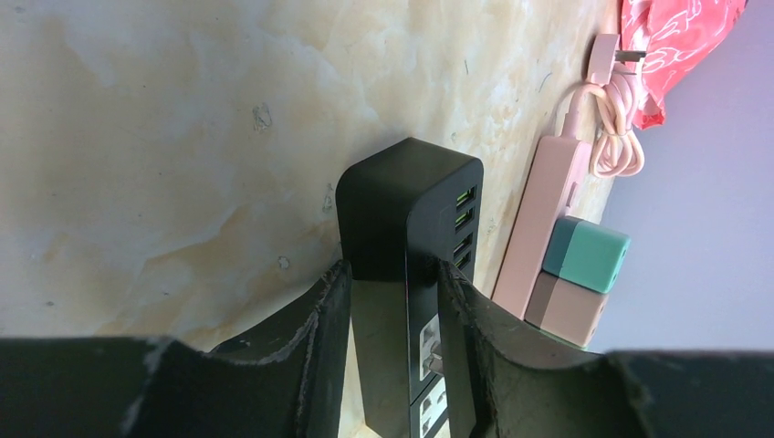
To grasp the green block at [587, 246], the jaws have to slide right.
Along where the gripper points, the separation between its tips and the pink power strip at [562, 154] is 125 millimeters.
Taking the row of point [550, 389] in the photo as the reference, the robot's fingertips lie above it.
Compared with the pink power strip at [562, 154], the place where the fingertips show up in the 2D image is lower.
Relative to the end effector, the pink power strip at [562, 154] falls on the right.
